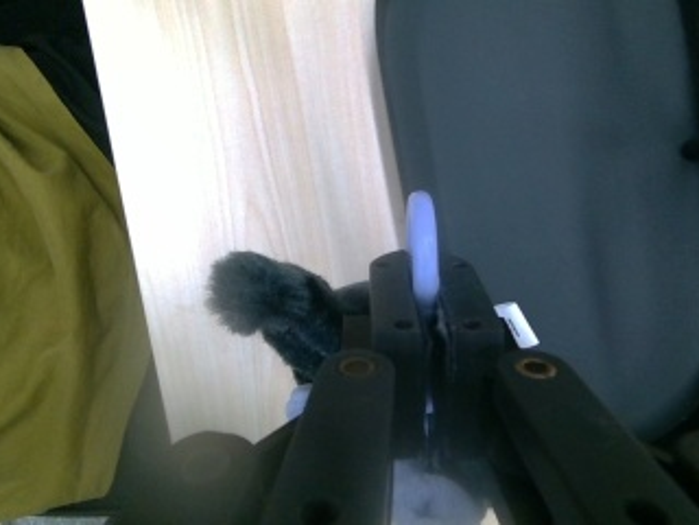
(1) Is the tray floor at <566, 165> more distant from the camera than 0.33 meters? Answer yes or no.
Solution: no
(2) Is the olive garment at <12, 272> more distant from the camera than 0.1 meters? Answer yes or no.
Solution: yes
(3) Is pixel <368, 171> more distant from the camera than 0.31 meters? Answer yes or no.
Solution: no
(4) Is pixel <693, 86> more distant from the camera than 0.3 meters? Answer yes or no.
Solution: no
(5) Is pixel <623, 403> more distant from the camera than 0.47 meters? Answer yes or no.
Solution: no
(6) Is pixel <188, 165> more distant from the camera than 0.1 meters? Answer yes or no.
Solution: yes
